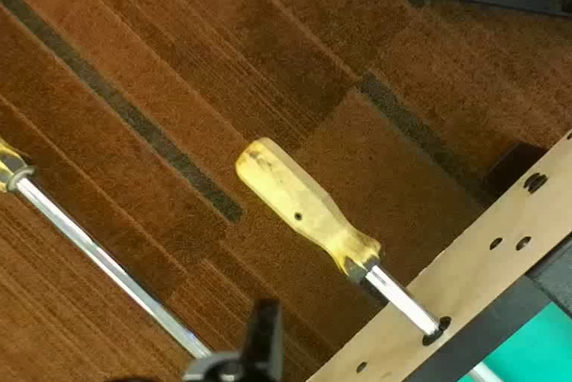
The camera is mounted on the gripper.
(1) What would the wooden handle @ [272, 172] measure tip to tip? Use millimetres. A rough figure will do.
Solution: 124 mm
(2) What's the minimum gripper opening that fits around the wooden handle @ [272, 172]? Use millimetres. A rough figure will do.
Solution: 36 mm
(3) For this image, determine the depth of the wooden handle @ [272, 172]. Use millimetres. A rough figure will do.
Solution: 397 mm
